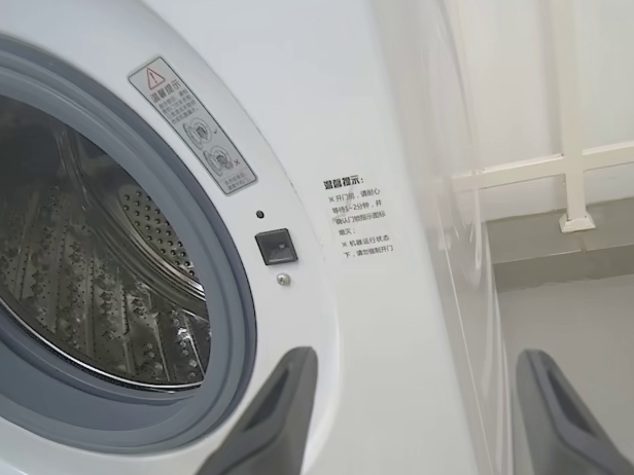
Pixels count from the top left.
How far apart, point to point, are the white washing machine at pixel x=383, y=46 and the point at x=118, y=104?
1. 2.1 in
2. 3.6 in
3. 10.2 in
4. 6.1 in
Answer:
4
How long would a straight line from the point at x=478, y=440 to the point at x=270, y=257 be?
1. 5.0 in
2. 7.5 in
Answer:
2
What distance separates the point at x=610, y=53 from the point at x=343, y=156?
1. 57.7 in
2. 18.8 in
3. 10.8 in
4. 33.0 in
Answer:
4
